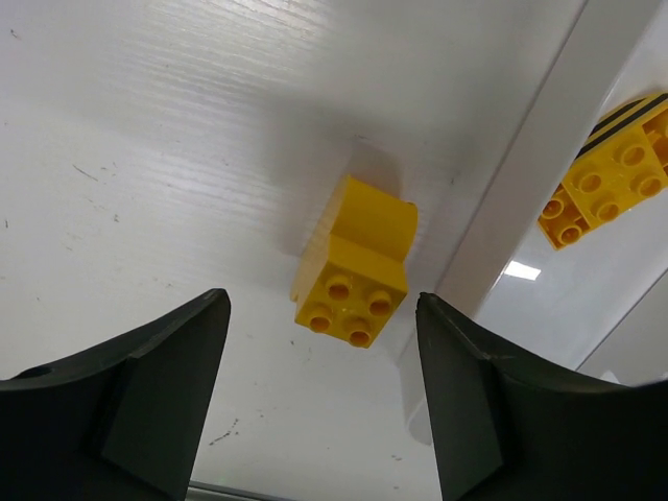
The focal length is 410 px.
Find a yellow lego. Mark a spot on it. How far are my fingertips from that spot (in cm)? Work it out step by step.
Where the fingertips would meet: pixel (317, 300), depth ~ 14.9 cm
Yellow lego: pixel (355, 278), depth ~ 14.5 cm
Ahead = object depth - fingertip depth = 14.5 - 14.9 = -0.4 cm
Right of the fingertips ~ 1.4 cm
Down from the fingertips ~ -0.8 cm
Total distance = sqrt(ahead**2 + right**2 + down**2) = sqrt((-0.4)**2 + 1.4**2 + (-0.8)**2) = 1.7 cm
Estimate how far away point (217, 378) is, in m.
0.26
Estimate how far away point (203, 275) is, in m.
0.21
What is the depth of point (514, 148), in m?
0.17
